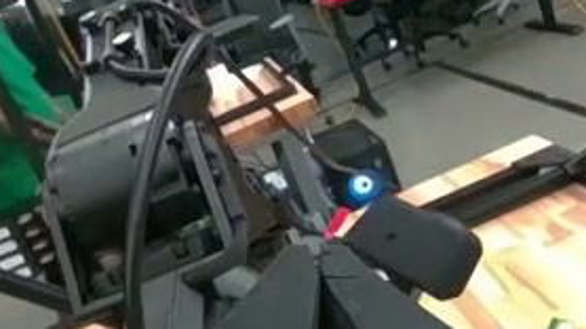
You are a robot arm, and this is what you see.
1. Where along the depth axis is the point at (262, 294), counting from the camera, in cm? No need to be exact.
9
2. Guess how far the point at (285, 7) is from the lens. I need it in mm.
4874
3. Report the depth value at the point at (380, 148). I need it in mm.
2394
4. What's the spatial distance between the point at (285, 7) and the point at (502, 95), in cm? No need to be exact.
173
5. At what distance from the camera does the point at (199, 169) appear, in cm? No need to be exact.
30
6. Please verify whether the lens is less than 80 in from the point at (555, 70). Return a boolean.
false
